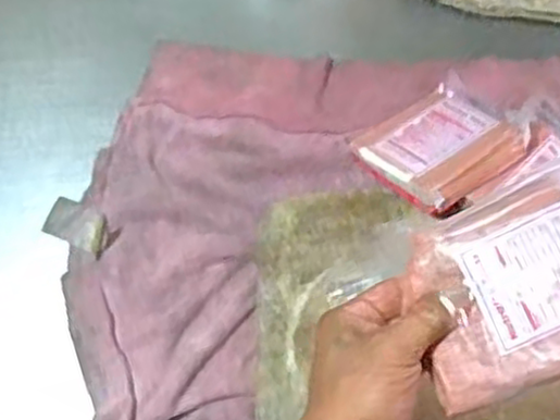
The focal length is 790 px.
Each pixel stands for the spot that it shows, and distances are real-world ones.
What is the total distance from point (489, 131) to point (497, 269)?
0.684 feet

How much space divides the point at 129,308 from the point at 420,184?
0.243 meters

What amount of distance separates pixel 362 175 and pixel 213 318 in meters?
0.165

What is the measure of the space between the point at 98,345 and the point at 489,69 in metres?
0.412

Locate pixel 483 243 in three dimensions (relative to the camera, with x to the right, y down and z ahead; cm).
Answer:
(11.7, 1.9, 45.4)

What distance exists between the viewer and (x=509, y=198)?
45.7 centimetres

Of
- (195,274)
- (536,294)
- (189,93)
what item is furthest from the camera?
(189,93)

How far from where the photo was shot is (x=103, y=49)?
723mm

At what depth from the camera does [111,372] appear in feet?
1.997

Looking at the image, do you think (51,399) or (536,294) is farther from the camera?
(51,399)

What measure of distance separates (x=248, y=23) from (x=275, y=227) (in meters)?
0.242

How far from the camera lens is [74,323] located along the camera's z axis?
24.71 inches

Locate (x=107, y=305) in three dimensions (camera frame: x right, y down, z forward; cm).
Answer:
(-13.4, 7.4, 62.9)

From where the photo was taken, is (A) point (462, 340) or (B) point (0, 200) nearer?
(A) point (462, 340)

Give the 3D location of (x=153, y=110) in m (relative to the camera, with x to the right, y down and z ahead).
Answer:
(-0.108, -0.086, 0.689)

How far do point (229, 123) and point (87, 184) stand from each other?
5.07 inches

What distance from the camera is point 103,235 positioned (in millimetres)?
644

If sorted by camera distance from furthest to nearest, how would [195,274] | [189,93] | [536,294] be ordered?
[189,93]
[195,274]
[536,294]

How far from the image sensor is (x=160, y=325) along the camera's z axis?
2.022 feet

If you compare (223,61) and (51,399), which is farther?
(223,61)

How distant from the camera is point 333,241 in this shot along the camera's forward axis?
24.33 inches

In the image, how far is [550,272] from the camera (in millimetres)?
430

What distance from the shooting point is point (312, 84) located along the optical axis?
2.307 feet
